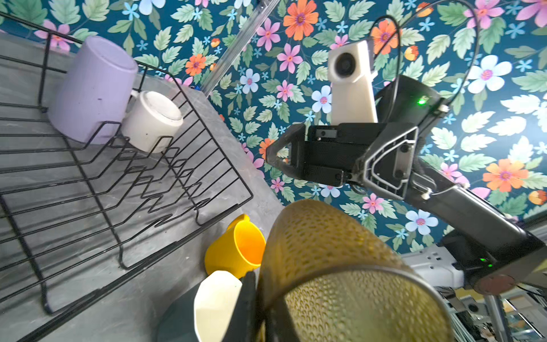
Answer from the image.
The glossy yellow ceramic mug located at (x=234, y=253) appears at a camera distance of 0.311 m.
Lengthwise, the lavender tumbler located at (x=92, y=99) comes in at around 0.145 m.
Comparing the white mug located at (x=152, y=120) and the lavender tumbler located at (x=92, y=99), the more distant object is the white mug.
